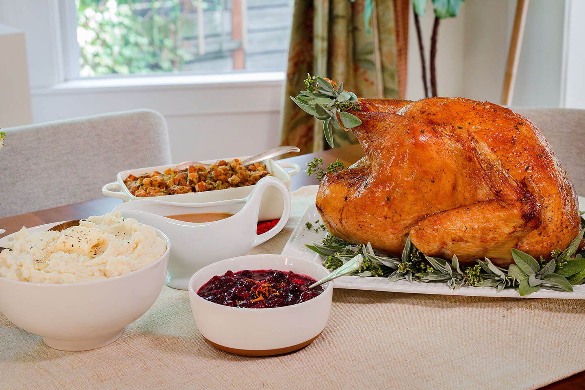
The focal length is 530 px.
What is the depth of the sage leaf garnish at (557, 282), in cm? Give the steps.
Edges: (543, 276), (573, 289)
True span ≈ 5.5 cm
Span in the image = √((573 − 543)² + (289 − 276)²) = 33 px
Distance from the camera = focal length × true span / span in the image = 530 × 5.5 / 33 = 88.3 cm
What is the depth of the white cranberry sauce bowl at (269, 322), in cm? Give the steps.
Edges: (190, 304), (331, 304)
True span ≈ 19.8 cm
Span in the image = 331 − 190 = 141 px
Distance from the camera = focal length × true span / span in the image = 530 × 19.8 / 141 = 74.4 cm
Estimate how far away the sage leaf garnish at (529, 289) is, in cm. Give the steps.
Edges: (518, 287), (540, 287)
True span ≈ 3.6 cm
Span in the image = 540 − 518 = 22 px
Distance from the camera = focal length × true span / span in the image = 530 × 3.6 / 22 = 86.7 cm
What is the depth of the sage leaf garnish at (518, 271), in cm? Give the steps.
Edges: (508, 270), (527, 276)
True span ≈ 3.5 cm
Span in the image = √((527 − 508)² + (276 − 270)²) = 20 px
Distance from the camera = focal length × true span / span in the image = 530 × 3.5 / 20 = 92.8 cm
